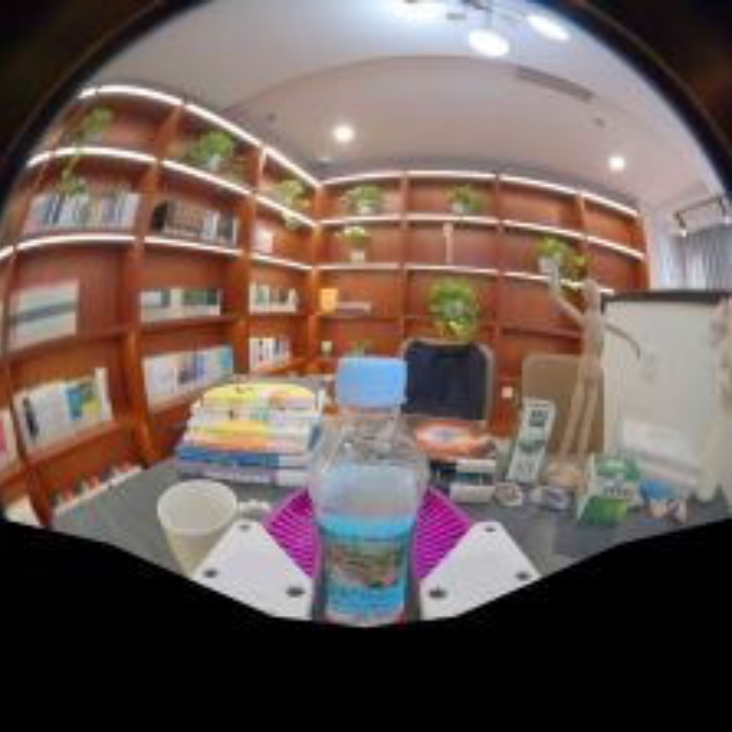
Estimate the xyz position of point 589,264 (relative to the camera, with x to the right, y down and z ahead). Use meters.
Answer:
(1.815, -0.828, 1.670)

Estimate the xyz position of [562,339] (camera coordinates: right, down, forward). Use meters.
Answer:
(1.672, -0.223, 2.008)

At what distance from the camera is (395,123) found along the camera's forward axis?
151.5 centimetres

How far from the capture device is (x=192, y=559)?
15.9 centimetres

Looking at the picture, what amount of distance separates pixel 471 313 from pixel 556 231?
103.7 centimetres

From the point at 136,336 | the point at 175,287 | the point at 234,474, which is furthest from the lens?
the point at 175,287

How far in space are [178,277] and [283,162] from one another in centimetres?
119.4

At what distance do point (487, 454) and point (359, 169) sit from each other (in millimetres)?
2589

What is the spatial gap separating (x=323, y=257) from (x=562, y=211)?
88.50 inches

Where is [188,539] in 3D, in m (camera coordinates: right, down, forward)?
(-0.136, 0.134, 0.156)

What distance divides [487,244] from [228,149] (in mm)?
2026

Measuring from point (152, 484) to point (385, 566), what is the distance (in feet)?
1.29

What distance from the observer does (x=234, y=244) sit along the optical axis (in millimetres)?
1470

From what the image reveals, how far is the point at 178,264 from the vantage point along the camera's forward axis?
1.34 meters

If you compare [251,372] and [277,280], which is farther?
[277,280]

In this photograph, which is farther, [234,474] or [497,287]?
[497,287]

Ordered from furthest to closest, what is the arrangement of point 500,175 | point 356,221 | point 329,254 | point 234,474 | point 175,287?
point 329,254 → point 356,221 → point 500,175 → point 175,287 → point 234,474

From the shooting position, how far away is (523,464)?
14.76 inches

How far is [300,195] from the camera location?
224.5 cm

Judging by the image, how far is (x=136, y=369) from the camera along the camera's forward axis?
96.6 cm

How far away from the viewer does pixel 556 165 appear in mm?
1487

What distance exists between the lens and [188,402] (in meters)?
1.28

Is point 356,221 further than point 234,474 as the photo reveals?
Yes
